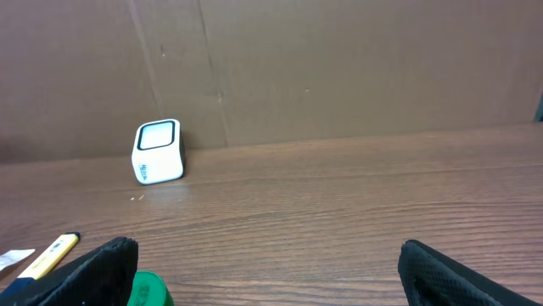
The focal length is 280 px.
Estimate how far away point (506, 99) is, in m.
0.552
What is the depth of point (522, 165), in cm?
43.9
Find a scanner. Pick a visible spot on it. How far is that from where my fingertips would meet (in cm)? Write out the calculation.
Where the fingertips would meet: pixel (268, 252), depth ≈ 9.5 cm
Scanner: pixel (159, 151), depth ≈ 51.5 cm
Forward = object depth - fingertip depth = 51.5 - 9.5 = 42.0 cm
Right of the fingertips ≈ -20.6 cm
Down from the fingertips ≈ -3.5 cm
Distance = √(forward² + right² + down²) = √(42.0² + (-20.6)² + (-3.5)²) = 46.9 cm
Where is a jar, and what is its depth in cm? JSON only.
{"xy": [148, 291], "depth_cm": 20.8}
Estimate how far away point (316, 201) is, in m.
0.417
